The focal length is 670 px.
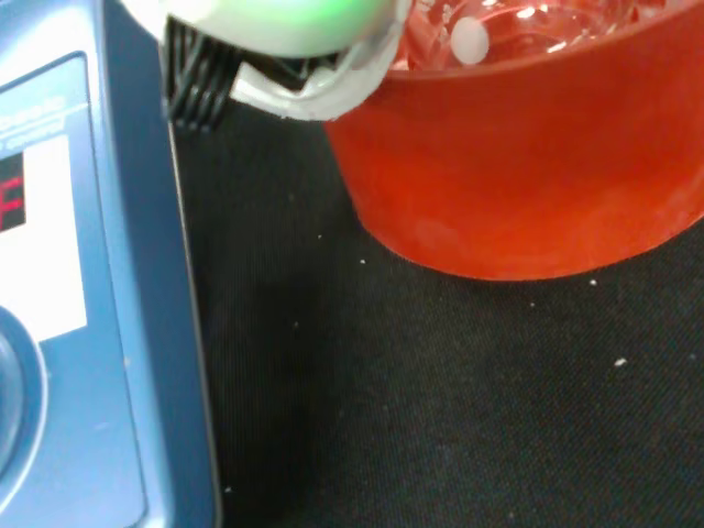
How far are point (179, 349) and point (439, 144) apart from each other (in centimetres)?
5.8

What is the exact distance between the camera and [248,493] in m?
0.12

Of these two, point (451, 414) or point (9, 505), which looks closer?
point (9, 505)

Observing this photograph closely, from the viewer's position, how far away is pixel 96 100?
0.13 metres

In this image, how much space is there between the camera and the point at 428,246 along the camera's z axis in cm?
14.4

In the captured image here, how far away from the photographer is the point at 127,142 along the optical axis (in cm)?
12.6

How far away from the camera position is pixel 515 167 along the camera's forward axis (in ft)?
0.39

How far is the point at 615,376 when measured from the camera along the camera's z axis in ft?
0.39

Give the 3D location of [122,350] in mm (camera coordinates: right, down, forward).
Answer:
(-36, 13, 104)

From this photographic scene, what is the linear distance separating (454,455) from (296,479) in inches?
1.15

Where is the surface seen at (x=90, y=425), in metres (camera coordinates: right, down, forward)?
(-0.039, 0.024, 0.100)

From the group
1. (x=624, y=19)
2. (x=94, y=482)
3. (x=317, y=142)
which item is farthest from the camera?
(x=317, y=142)

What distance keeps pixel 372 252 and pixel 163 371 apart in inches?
2.58

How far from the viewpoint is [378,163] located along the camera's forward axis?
0.440 feet

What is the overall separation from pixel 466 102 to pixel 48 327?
0.251 feet

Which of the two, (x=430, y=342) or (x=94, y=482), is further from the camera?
(x=430, y=342)

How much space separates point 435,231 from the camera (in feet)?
0.46

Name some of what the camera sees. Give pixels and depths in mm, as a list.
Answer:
- stand (528, 165): 119 mm
